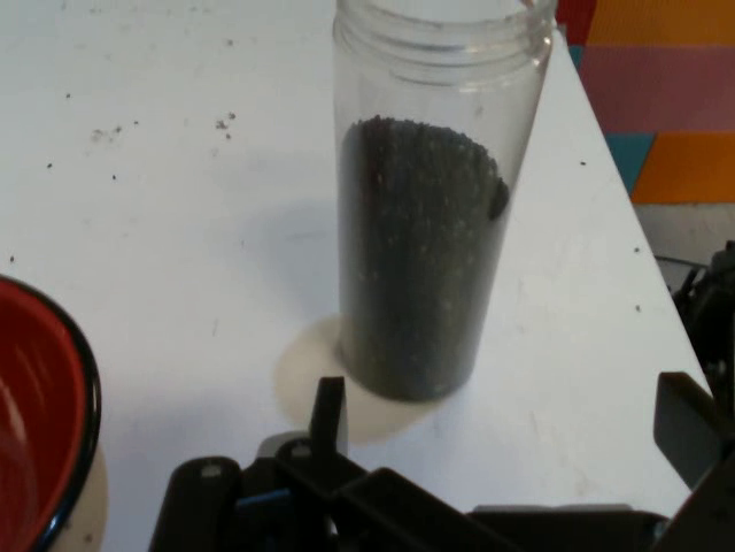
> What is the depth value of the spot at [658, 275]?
Roughly 36.1 centimetres.
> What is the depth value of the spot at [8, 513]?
Roughly 27.7 centimetres.
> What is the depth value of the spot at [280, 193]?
Roughly 40.0 centimetres.
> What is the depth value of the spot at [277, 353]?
Roughly 32.9 centimetres.
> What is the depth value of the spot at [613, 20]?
Roughly 95.8 centimetres.
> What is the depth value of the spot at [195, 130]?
Roughly 43.6 centimetres.
